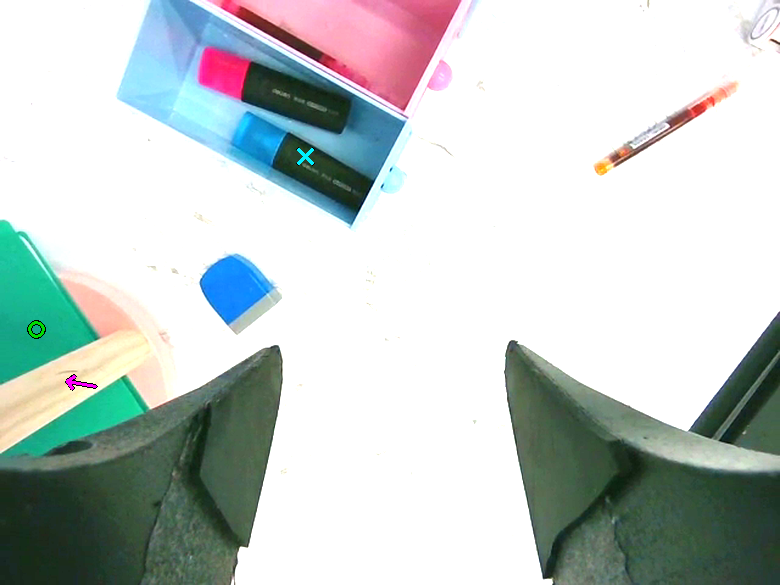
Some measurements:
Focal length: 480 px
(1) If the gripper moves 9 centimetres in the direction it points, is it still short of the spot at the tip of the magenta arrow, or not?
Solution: no
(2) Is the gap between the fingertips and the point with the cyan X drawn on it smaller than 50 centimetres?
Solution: yes
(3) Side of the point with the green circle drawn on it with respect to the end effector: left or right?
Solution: left
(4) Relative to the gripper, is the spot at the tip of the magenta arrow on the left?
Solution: yes
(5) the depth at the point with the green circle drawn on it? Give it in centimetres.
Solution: 35.0 centimetres
